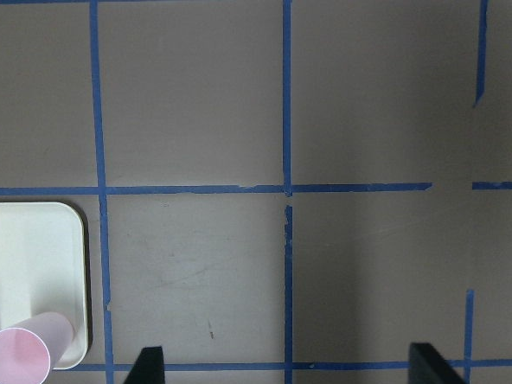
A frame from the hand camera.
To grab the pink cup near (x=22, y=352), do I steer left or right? left
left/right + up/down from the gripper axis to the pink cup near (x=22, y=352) Left by 28.9 centimeters / down by 14.8 centimeters.
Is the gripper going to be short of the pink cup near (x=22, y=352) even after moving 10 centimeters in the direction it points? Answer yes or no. Yes.
